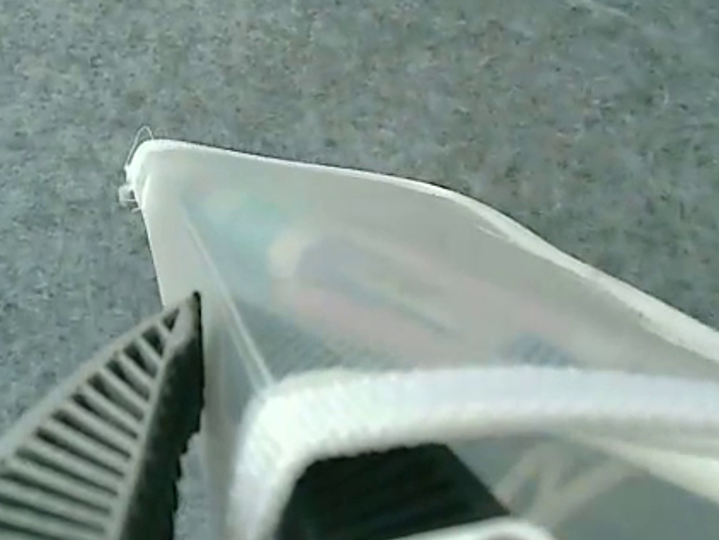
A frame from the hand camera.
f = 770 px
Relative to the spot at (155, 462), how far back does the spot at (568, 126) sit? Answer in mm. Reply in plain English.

Behind the spot at (155, 462), at a greater camera distance, sits the spot at (568, 126), by 197mm.

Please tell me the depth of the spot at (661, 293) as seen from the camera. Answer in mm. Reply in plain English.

The spot at (661, 293) sits 279mm from the camera.

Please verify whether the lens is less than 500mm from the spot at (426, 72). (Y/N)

Y.

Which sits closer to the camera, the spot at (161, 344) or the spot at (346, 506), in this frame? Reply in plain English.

Of the spot at (161, 344) and the spot at (346, 506), the camera is closer to the spot at (346, 506).

